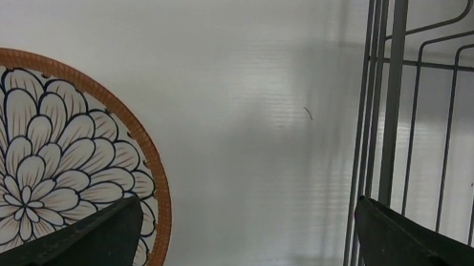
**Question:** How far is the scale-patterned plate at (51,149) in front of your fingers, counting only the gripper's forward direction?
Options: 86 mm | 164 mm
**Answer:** 86 mm

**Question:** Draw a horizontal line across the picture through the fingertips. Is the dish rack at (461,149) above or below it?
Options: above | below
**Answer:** above

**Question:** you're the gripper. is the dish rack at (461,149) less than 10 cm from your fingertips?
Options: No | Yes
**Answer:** No

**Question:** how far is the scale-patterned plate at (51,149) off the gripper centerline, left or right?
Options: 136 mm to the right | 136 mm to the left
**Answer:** 136 mm to the left

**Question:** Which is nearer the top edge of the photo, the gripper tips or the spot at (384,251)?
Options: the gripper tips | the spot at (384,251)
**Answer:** the gripper tips

